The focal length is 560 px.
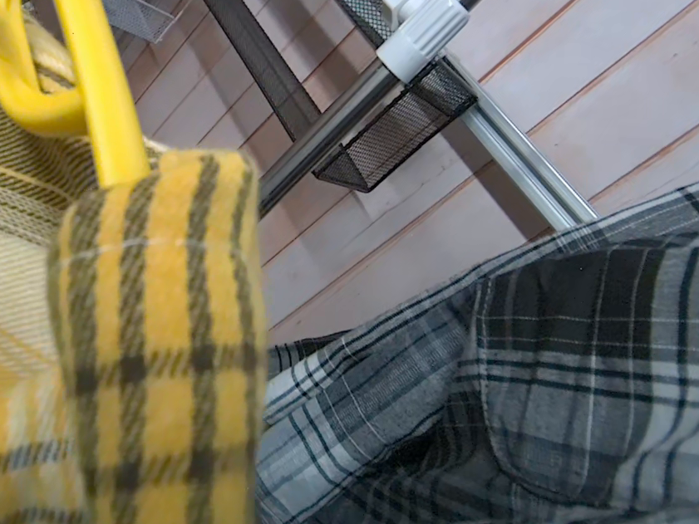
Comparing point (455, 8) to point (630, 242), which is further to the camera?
point (455, 8)

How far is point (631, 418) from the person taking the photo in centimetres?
20.4

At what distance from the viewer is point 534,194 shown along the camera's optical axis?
547mm

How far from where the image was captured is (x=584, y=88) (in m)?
0.570

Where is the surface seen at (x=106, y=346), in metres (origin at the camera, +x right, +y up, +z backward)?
(-0.026, -0.009, -0.057)

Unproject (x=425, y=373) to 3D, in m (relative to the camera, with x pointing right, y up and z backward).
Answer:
(0.028, -0.043, -0.267)

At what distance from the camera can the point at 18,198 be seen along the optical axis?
0.386 feet

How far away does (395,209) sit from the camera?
647 mm

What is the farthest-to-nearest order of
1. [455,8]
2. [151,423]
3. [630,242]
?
[455,8], [630,242], [151,423]

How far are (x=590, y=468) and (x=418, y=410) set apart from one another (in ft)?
0.250

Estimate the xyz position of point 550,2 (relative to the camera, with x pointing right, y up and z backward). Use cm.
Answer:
(18.4, 23.5, -58.3)

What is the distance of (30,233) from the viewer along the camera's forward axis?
0.385 ft

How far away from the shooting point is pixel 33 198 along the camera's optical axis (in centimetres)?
11.7

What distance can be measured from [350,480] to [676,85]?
43.6 cm

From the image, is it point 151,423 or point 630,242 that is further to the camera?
point 630,242

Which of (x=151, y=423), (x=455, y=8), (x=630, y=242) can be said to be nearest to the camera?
(x=151, y=423)

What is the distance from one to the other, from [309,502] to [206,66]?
594mm

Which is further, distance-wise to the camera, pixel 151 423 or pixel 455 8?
pixel 455 8

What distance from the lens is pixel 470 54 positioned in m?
0.616

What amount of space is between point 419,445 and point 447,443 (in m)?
0.023

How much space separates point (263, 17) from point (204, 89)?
127mm

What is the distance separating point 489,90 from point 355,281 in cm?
23.2

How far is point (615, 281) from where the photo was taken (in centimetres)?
21.3
